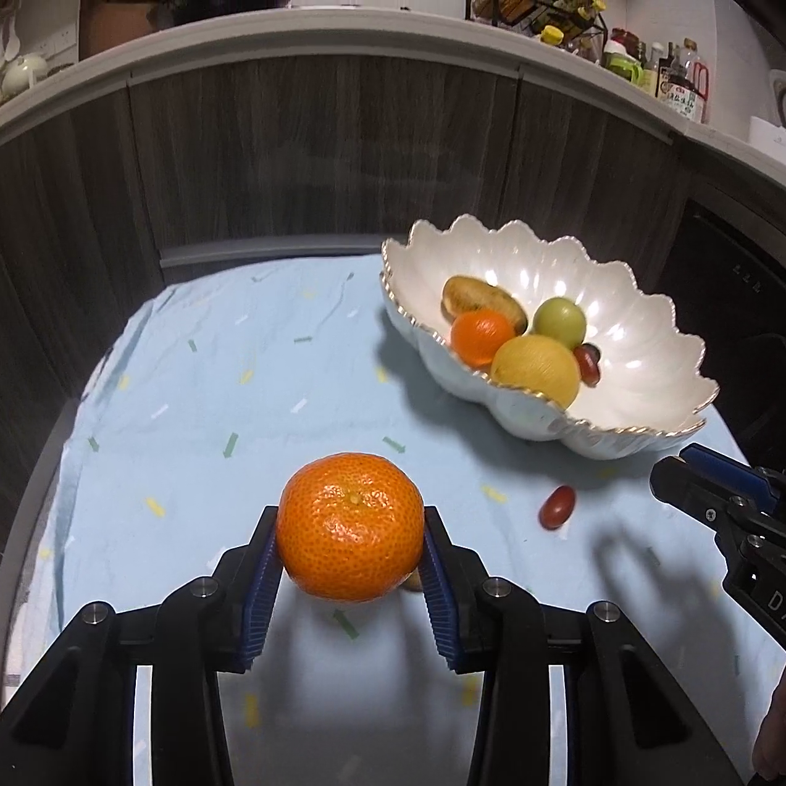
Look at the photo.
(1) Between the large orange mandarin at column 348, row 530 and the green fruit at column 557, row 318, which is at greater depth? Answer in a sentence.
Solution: Given the large orange mandarin at column 348, row 530 and the green fruit at column 557, row 318, the farther one from the lens is the green fruit.
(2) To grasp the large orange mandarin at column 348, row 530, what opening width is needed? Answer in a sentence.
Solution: The width of the large orange mandarin at column 348, row 530 is 0.040 m.
